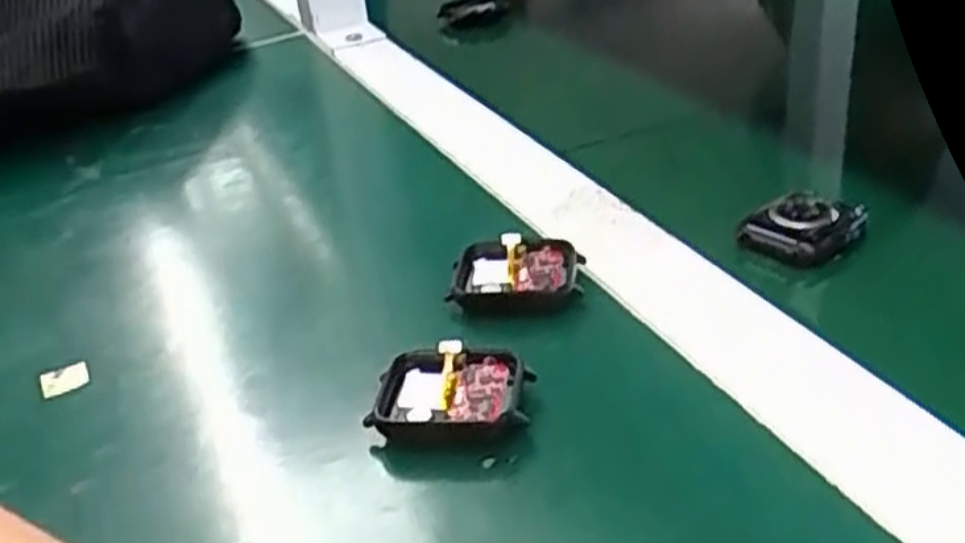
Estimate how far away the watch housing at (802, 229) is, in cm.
36.9
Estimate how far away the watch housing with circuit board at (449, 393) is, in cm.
29.5
